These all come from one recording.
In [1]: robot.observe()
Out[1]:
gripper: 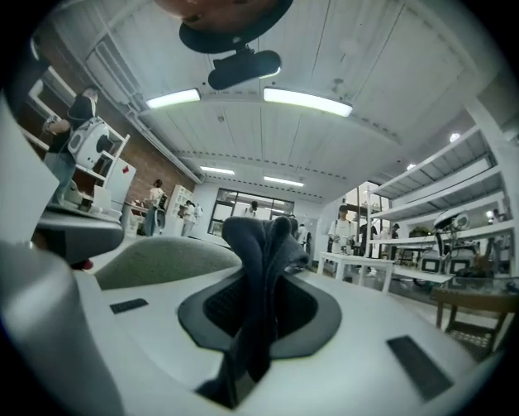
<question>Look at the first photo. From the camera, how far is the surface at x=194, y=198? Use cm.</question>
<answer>513cm.</answer>
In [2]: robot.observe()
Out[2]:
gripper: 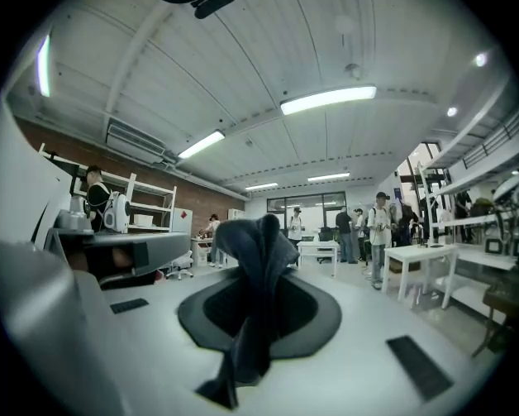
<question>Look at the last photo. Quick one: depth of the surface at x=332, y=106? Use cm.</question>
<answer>141cm.</answer>
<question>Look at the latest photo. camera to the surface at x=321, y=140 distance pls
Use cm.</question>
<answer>224cm.</answer>
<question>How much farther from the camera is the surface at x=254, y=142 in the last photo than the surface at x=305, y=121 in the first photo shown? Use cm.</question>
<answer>61cm.</answer>
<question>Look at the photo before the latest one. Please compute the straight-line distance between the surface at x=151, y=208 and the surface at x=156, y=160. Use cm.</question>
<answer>177cm.</answer>
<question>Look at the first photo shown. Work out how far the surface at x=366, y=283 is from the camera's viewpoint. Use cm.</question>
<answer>171cm.</answer>
